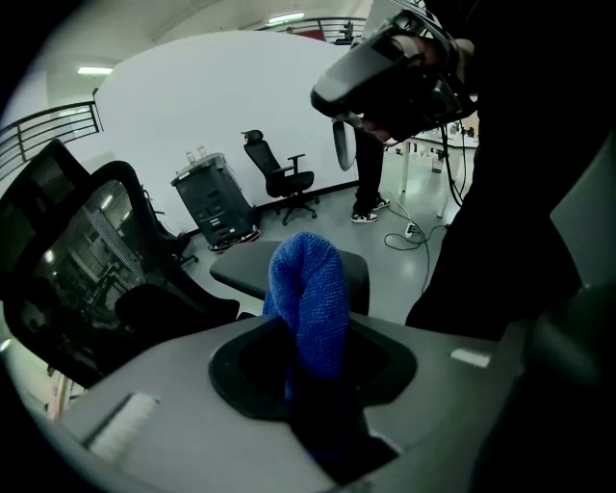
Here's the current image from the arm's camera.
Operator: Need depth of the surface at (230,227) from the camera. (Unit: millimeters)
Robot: Somewhere near 1506 mm.
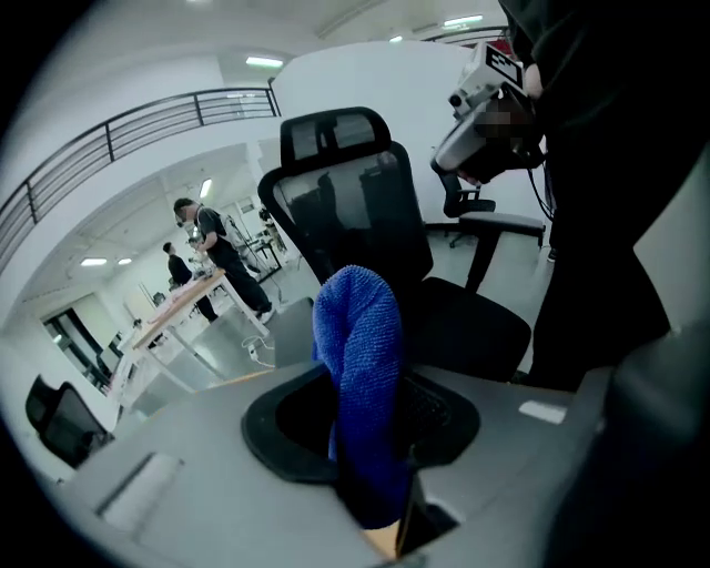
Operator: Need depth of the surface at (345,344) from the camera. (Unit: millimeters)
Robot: Somewhere near 79 mm.
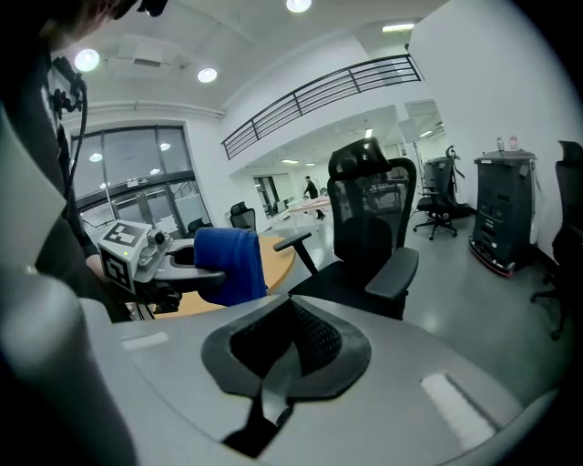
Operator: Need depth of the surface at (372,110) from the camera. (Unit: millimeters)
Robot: Somewhere near 2167 mm.
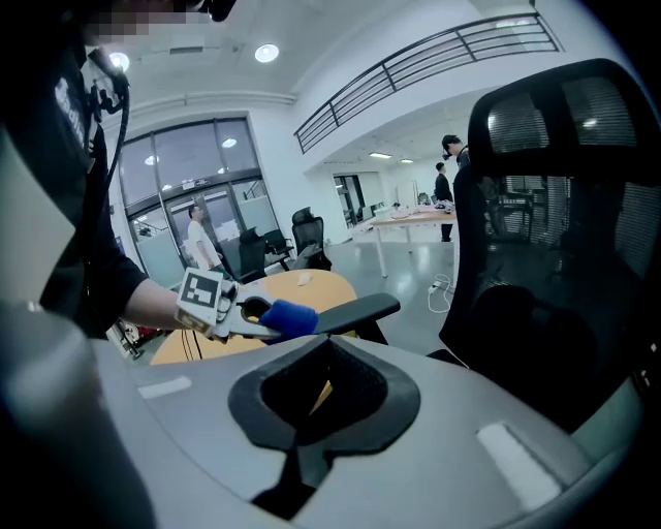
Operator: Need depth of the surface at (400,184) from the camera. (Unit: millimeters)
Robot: Somewhere near 5926 mm.
